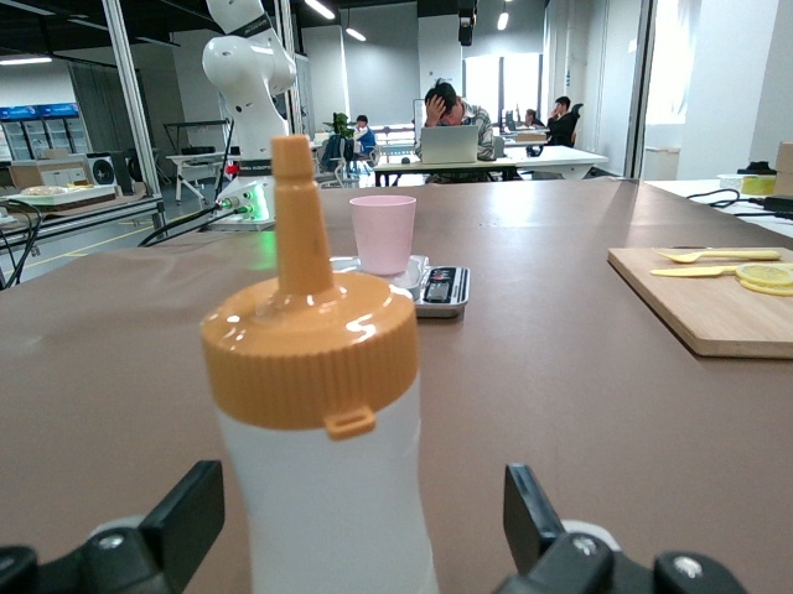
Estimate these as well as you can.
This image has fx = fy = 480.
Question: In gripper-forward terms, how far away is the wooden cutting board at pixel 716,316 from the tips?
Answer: Estimated 286 mm.

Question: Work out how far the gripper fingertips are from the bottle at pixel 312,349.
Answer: The fingertips are 86 mm from the bottle at pixel 312,349.

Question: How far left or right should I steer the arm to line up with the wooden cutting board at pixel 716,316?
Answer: 313 mm to the right, roughly.

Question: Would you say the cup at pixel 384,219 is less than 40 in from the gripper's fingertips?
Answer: Yes

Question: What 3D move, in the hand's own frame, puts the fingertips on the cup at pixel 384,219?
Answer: Using the gripper's own axes, the move from the fingertips to the cup at pixel 384,219 is 2 mm to the left, 104 mm up and 374 mm forward.

